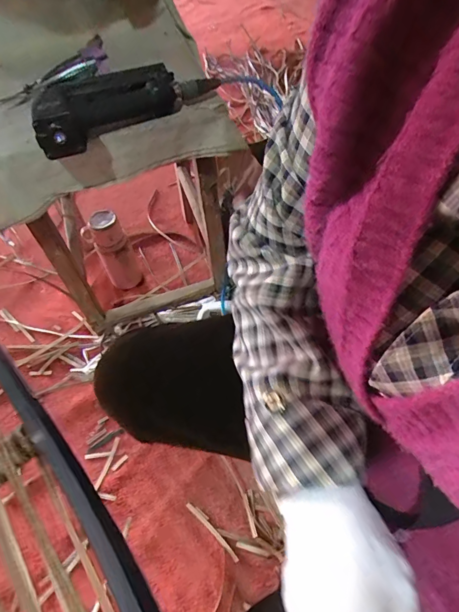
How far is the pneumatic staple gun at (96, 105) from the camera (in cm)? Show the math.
Edges: (32, 126), (174, 89)
Real span ≈ 21.6 cm
Span in pixels = √((174 - 32)² + (126 - 89)²) = 147 px
Focal length ≈ 390 px
Depth = focal length × real span / span in pixels = 390 × 21.6 / 147 = 57.3 cm
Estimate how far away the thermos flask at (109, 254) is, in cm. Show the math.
Edges: (92, 214), (137, 286)
Real span ≈ 20.8 cm
Span in pixels = √((137 - 92)² + (286 - 214)²) = 85 px
Depth = focal length × real span / span in pixels = 390 × 20.8 / 85 = 95.4 cm
